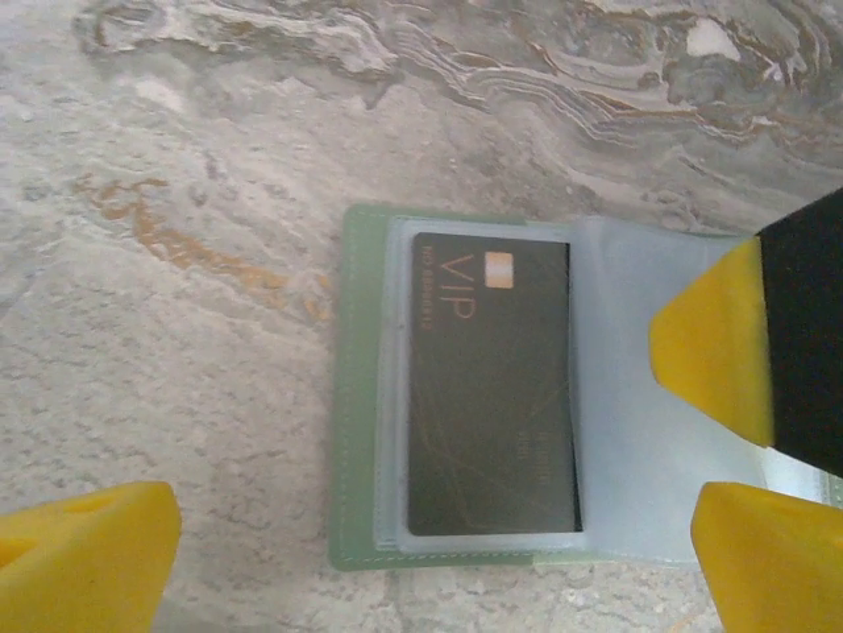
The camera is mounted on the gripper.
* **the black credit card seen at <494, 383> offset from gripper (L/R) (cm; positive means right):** 1.7
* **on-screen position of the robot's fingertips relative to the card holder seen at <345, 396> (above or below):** below
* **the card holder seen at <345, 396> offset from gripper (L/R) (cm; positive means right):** -2.6
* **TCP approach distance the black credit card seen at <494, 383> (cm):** 5.7
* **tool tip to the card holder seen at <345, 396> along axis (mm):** 59
